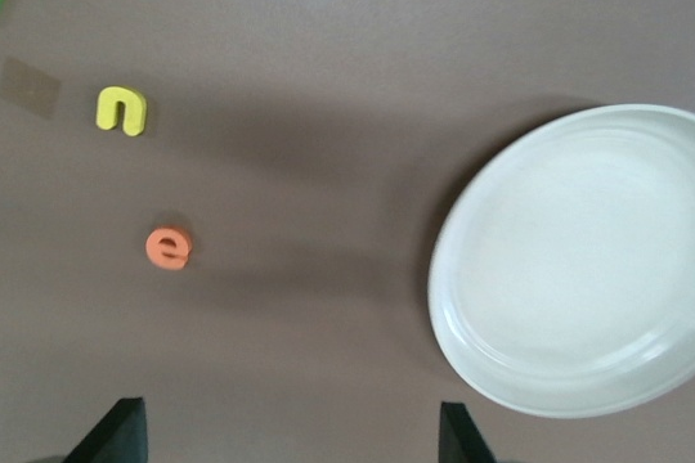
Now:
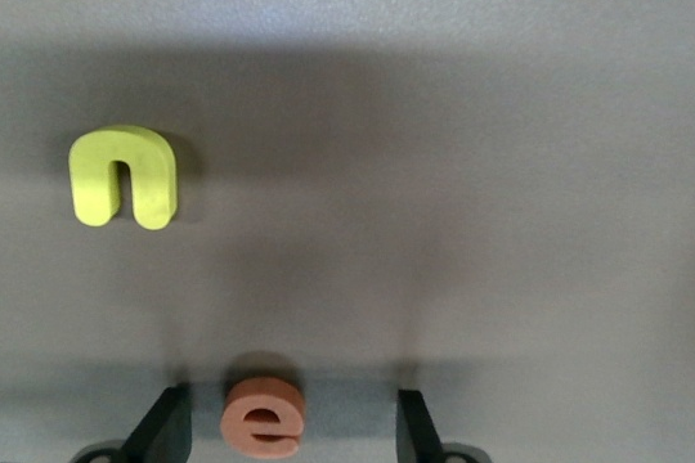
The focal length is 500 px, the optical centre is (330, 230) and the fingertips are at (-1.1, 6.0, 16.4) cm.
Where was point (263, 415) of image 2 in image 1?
[169, 242]
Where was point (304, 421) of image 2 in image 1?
[189, 248]
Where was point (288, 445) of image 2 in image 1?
[179, 261]
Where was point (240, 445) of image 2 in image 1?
[154, 258]
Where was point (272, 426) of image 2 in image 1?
[172, 249]
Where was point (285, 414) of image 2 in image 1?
[180, 243]
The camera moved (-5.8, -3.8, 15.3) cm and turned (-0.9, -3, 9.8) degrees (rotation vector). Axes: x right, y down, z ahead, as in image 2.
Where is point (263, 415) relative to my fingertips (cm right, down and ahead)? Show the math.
Match in image 1: (169, 242)
Lens distortion: small
With the camera's turn undone = (169, 242) rotated by (0.9, 3, -9.8) degrees = (201, 259)
Parallax in y = 259 - 415 = -156 px
Pixels from centre = 259 - 230 = 29 px
Depth = (focal length * move down - pixels from centre * move ahead) / parallax = (500 * (-3.8) - 29 * 15.3) / (-156) = (-1900 - 443.7) / (-156) = -2343.7 / (-156) = 15.0 cm
Right of the camera = (x - centre x) * depth / focal length = (263 - 330) * 15.0 / 500 = -2.0 cm
Down from the camera = (y - centre y) * depth / focal length = (415 - 230) * 15.0 / 500 = 5.5 cm
From the fingertips = (right, down, depth) - fingertips = (-2.0, 5.5, 15.0) - (-1.1, 6.0, 16.4) = (-0.9, -0.5, -1.4) cm
If I closed now, would that point be between the fingertips? yes
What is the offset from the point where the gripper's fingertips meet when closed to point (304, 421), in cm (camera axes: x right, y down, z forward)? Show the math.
Match in image 1: (189, 248)
Lens distortion: small
With the camera's turn undone = (189, 248) rotated by (0.9, 3, -9.8) degrees = (221, 261)
Parallax in y = 261 - 421 = -160 px
Pixels from centre = 261 - 230 = 31 px
Depth = (focal length * move down - pixels from centre * move ahead) / parallax = (500 * (-3.8) - 31 * 15.3) / (-160) = (-1900 - 474.3) / (-160) = -2374.3 / (-160) = 14.8 cm
Right of the camera = (x - centre x) * depth / focal length = (304 - 330) * 14.8 / 500 = -0.8 cm
Down from the camera = (y - centre y) * depth / focal length = (421 - 230) * 14.8 / 500 = 5.7 cm
From the fingertips = (right, down, depth) - fingertips = (-0.8, 5.7, 14.8) - (-1.1, 6.0, 16.4) = (0.3, -0.3, -1.6) cm
If I closed now, would that point be between the fingertips? yes
